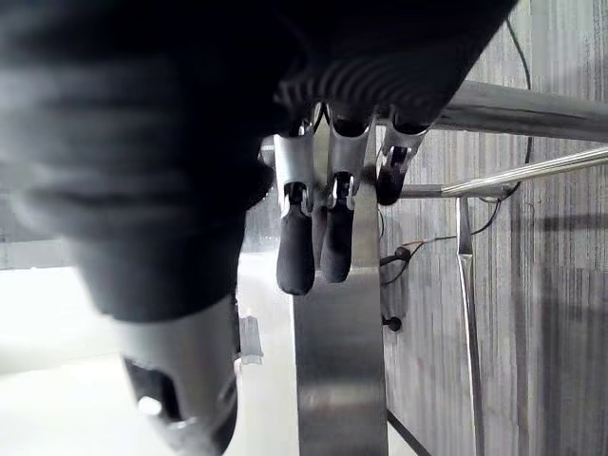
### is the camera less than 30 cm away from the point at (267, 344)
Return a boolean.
true

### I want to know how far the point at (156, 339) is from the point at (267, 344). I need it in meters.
The distance is about 0.097 m.

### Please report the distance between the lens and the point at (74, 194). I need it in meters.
About 0.048 m.

